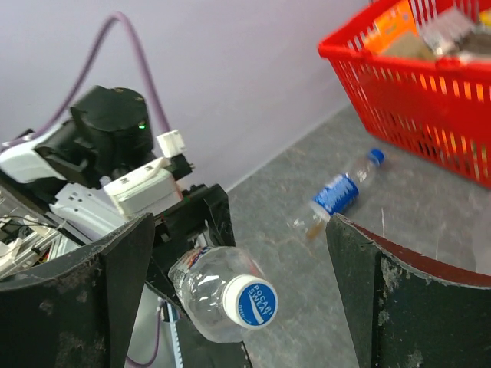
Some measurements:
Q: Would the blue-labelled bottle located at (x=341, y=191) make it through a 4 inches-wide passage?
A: yes
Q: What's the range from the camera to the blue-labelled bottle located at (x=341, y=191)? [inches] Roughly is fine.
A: 22 inches
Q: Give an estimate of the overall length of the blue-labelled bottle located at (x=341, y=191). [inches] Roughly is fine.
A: 9 inches
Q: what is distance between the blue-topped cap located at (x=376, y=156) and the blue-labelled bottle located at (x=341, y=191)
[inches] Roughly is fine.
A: 4 inches
